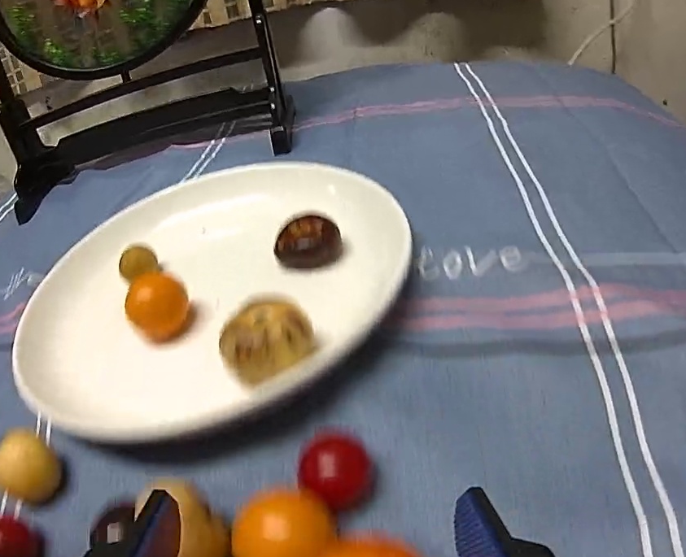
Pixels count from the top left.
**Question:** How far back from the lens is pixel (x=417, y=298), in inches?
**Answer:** 11.0in

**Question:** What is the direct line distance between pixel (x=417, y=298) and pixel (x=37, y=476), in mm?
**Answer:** 223mm

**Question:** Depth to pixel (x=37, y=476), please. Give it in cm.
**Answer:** 19.5cm

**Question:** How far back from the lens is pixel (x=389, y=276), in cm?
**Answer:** 25.8cm

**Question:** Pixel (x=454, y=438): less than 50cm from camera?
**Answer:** yes

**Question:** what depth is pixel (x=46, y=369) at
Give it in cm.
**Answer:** 26.2cm

